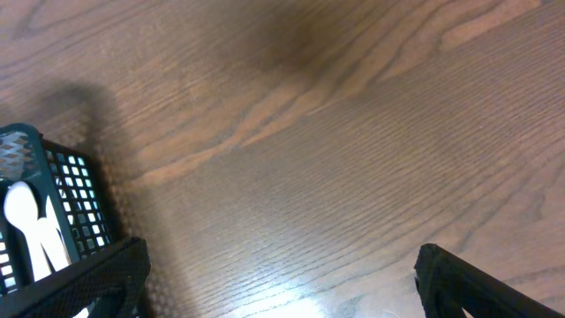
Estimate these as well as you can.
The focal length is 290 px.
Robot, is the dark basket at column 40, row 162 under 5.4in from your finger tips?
no

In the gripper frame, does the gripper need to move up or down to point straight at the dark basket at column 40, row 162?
down

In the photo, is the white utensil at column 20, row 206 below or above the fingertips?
above

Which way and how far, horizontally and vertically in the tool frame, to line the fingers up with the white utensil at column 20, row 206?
left by 11.0in and down by 4.1in

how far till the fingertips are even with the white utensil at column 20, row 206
7.2in

